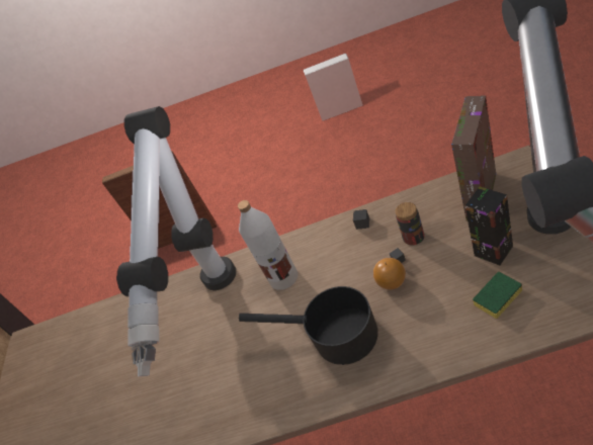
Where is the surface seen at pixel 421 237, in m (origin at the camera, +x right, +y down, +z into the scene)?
(0.342, 0.040, 1.630)

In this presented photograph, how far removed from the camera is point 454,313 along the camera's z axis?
1.466 metres

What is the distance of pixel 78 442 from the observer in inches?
61.86

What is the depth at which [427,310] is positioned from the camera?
149.5 cm

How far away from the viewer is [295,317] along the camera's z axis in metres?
1.490

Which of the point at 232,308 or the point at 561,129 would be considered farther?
the point at 232,308

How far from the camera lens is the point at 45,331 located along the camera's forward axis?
6.220 feet

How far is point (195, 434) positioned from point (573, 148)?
1077 mm

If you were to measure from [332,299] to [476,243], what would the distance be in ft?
1.289

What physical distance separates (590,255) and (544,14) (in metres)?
0.627

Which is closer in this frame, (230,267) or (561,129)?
(561,129)

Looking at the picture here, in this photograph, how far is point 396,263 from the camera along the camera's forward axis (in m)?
1.535

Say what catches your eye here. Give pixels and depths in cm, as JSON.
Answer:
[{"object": "box", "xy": [489, 225], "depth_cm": 141.6}, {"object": "pot", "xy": [333, 324], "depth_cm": 155.5}, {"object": "jar", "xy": [410, 224], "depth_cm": 157.9}, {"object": "sponge", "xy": [497, 294], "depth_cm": 143.1}]

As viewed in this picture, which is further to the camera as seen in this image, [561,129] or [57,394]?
[57,394]

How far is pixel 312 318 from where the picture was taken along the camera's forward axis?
1527 millimetres

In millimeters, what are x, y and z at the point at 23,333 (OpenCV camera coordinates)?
(-874, 355, 1922)

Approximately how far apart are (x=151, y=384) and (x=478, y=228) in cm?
95.1

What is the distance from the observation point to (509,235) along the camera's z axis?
1496 mm
